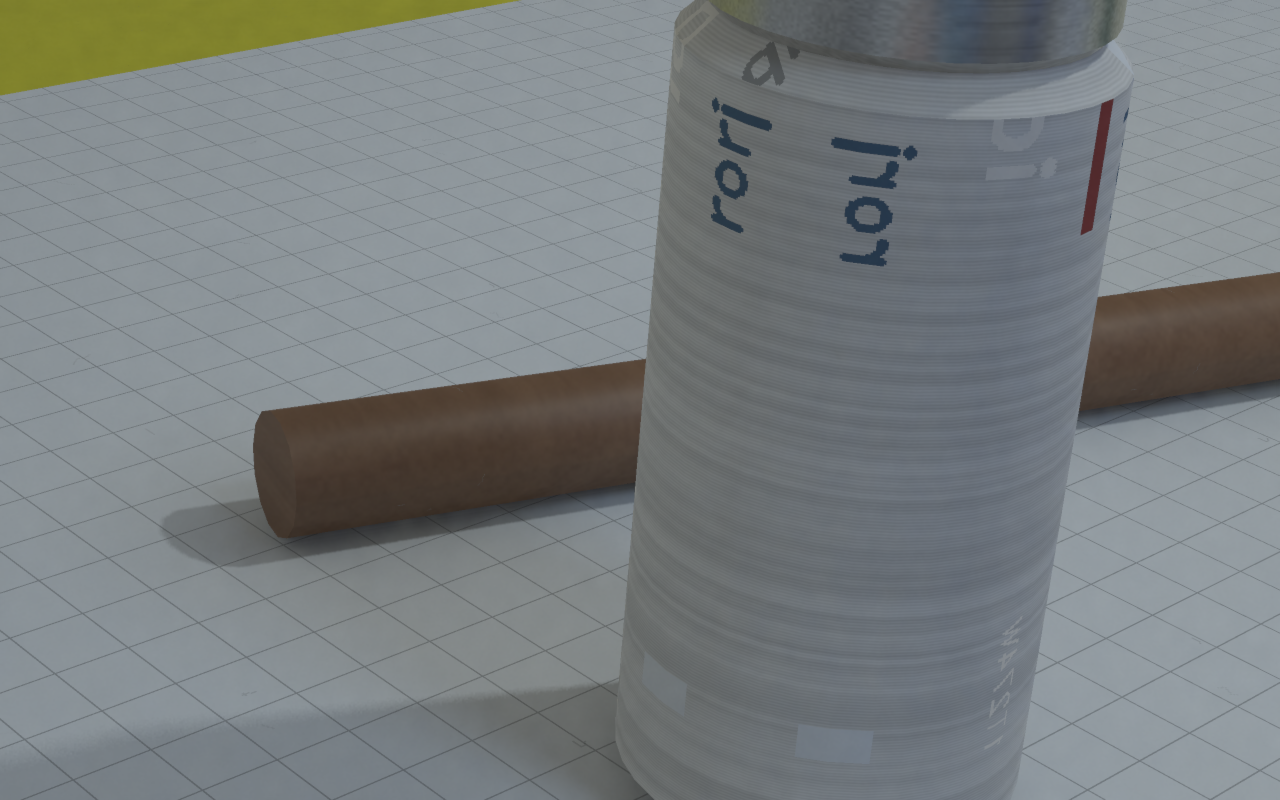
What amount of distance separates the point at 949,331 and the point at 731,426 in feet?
0.118

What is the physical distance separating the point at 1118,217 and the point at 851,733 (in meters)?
0.332

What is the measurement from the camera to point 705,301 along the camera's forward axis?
366mm

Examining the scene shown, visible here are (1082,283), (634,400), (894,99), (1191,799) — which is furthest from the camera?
(634,400)

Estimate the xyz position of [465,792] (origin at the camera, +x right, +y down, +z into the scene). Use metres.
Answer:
(-0.029, 0.064, 0.412)

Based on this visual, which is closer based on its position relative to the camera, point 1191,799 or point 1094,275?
point 1094,275

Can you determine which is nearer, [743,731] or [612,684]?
[743,731]

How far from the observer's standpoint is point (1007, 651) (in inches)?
15.27

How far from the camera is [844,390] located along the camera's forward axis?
358 millimetres

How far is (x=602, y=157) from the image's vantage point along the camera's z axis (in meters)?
0.695

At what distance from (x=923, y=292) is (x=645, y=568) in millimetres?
71

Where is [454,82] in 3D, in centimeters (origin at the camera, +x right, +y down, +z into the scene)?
(-5.5, -9.4, 74.5)

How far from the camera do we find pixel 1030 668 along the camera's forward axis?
1.310ft

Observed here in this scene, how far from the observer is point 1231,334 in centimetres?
56.5

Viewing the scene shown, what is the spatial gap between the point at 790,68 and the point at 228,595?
17.2cm

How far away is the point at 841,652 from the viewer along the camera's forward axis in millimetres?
376

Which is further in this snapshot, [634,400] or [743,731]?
[634,400]

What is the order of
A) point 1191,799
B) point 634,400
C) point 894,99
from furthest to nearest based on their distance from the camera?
point 634,400 → point 1191,799 → point 894,99

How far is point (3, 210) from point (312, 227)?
0.251 feet

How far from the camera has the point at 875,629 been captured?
0.374m

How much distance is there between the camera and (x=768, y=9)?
1.135 ft

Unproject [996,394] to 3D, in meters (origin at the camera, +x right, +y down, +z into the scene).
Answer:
(0.051, -0.001, 0.362)

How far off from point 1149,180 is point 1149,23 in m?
0.165
